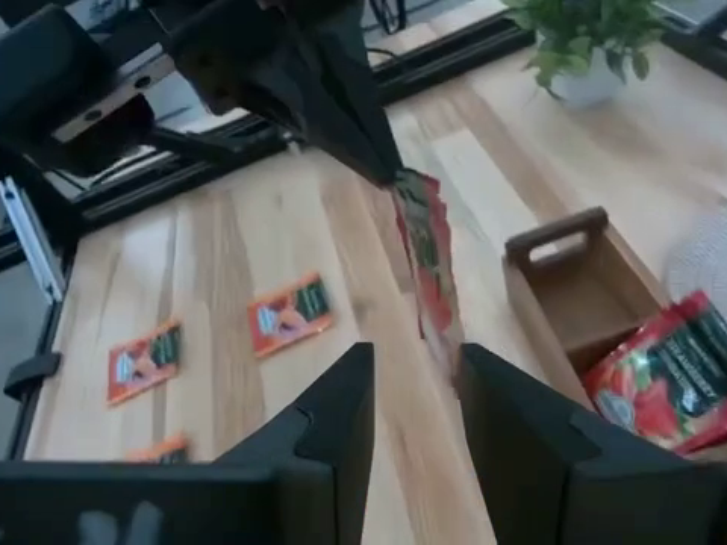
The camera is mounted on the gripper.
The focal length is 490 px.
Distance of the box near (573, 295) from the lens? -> 35.7 cm
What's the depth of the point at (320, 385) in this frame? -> 8.3 cm
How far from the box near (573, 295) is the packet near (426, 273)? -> 23.5 cm
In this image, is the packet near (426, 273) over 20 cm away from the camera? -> nope
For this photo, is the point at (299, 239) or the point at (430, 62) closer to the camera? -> the point at (299, 239)
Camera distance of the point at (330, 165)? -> 56.5 cm
